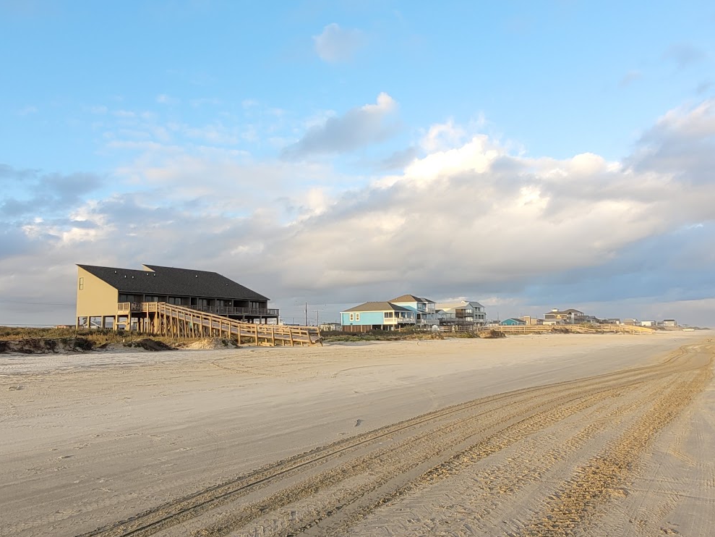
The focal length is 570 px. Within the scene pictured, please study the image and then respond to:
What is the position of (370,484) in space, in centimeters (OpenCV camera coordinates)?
(14, 225, 585)

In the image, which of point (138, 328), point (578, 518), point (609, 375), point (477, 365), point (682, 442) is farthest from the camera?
point (138, 328)

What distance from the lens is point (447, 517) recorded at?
487cm

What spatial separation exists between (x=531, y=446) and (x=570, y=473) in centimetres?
137

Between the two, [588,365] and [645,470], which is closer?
[645,470]

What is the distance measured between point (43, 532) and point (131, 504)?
2.66ft

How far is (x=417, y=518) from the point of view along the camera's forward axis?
4.85m

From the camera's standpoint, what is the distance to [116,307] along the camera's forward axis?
50549 mm

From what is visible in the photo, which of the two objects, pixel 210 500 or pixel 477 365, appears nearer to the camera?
pixel 210 500

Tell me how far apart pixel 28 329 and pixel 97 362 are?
21291 mm

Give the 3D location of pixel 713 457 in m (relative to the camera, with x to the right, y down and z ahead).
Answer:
(4.56, 2.43, 7.12)

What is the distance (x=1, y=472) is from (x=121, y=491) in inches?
71.6

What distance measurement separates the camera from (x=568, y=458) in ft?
22.9

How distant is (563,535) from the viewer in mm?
4463

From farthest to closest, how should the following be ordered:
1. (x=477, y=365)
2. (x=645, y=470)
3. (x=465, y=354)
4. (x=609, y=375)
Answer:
(x=465, y=354), (x=477, y=365), (x=609, y=375), (x=645, y=470)

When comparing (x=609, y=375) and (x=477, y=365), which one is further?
(x=477, y=365)

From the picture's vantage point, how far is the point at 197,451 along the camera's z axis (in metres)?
7.44

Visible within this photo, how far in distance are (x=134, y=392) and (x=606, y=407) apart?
10606 mm

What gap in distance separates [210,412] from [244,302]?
54.9 m

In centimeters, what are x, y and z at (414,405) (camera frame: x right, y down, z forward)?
(117, 283, 1151)

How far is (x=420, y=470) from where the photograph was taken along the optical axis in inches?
253

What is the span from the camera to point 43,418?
990cm

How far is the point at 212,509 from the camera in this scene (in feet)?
16.6
